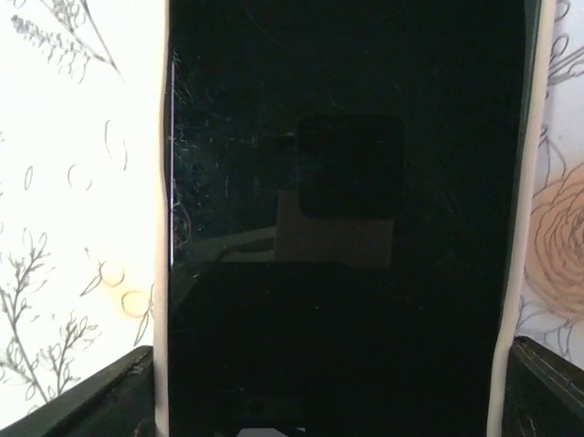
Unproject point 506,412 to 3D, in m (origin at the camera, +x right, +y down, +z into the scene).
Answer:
(0.043, 0.039, 0.077)

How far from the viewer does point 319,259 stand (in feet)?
0.292

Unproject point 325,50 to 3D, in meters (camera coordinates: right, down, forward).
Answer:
(0.007, -0.035, 0.085)

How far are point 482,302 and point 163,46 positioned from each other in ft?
0.298

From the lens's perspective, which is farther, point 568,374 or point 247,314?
point 247,314

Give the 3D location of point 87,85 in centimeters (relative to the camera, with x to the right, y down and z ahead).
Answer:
(-4.5, -2.9, 9.2)

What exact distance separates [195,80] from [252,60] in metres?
0.013

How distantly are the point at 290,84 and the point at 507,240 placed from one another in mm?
59

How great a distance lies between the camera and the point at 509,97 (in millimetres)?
84

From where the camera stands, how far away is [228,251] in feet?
0.297

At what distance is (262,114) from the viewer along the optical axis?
0.087 metres

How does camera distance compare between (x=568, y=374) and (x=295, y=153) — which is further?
(x=295, y=153)

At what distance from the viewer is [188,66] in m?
0.088

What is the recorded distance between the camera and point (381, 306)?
0.089 meters

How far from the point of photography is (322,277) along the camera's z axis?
0.089 metres

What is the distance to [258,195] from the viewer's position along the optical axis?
89mm

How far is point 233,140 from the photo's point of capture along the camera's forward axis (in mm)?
88

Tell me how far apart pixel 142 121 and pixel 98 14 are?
2.4cm

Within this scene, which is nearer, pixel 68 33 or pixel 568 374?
pixel 568 374

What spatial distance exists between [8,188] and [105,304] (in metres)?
0.034

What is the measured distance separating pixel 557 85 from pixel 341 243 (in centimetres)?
6.0
